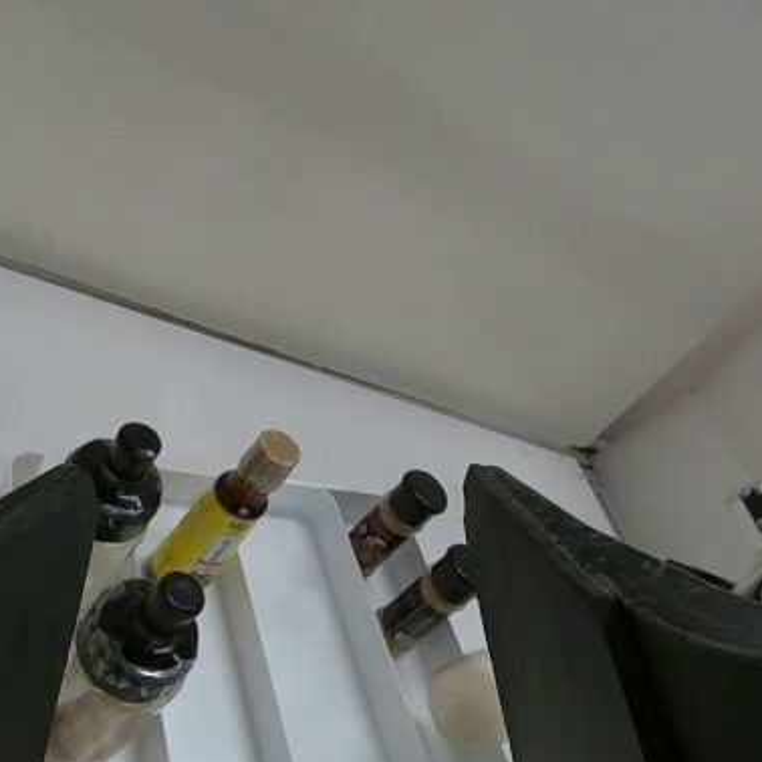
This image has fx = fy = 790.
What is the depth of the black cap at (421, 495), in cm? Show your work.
Real size ≈ 4.0 cm
Edge pixels: (399, 518), (436, 481)
Apparent size = √((436 - 399)² + (518 - 481)²) = 52 px
Depth = focal length · real size / apparent size = 790 · 4.0 / 52 = 60.8 cm
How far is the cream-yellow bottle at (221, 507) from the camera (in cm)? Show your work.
Real size ≈ 3.6 cm
Edge pixels: (205, 494), (250, 531)
Apparent size = √((250 - 205)² + (531 - 494)²) = 58 px
Depth = focal length · real size / apparent size = 790 · 3.6 / 58 = 49.0 cm
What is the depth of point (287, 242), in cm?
74.9
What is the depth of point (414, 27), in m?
0.625
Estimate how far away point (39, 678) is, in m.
0.118
